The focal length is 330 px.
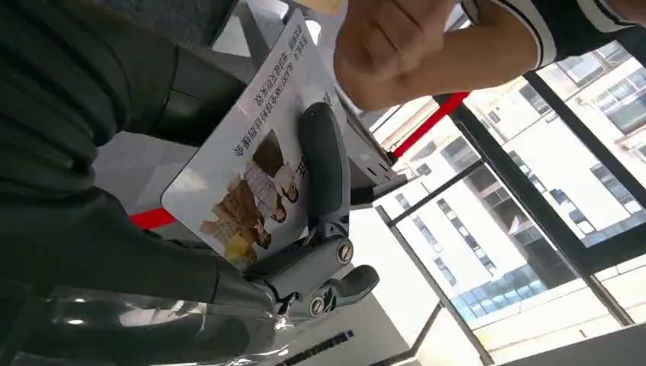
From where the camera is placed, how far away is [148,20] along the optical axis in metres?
1.200
